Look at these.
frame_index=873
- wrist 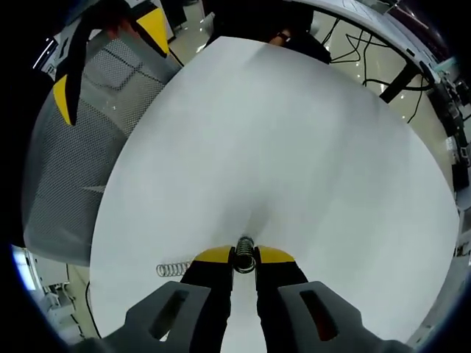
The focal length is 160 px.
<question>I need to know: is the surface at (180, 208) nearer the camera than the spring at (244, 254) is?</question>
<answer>No</answer>
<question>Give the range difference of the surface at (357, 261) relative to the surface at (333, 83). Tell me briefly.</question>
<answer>Estimated -5.2 centimetres.</answer>
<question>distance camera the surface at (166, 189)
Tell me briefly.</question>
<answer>About 17.0 centimetres from the camera.</answer>
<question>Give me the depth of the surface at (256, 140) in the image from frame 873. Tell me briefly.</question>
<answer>About 17.5 centimetres from the camera.</answer>
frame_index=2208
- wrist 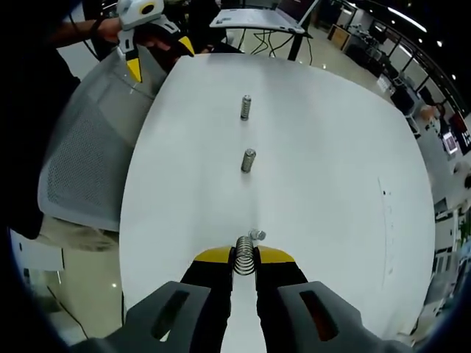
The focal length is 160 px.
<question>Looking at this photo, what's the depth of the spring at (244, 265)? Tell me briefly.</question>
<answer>I'd estimate 10.3 centimetres.</answer>
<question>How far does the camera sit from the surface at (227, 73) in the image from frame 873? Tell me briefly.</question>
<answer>20.1 centimetres, roughly.</answer>
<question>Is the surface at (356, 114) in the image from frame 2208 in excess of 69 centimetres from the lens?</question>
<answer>No</answer>
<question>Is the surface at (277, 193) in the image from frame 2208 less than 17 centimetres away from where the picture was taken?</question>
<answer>No</answer>
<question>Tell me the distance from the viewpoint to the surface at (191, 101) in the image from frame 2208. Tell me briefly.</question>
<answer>The depth is 30.9 centimetres.</answer>
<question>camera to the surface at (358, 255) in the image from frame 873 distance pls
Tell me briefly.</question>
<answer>Approximately 14.0 centimetres.</answer>
